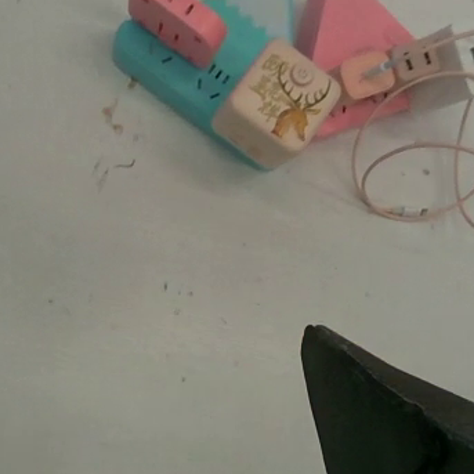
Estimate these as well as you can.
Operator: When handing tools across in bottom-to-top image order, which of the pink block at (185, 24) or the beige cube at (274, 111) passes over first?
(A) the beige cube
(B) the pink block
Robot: A
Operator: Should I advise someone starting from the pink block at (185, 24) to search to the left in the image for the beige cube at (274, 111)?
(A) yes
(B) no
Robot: B
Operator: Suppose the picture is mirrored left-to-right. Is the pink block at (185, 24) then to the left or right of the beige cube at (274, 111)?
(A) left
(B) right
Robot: B
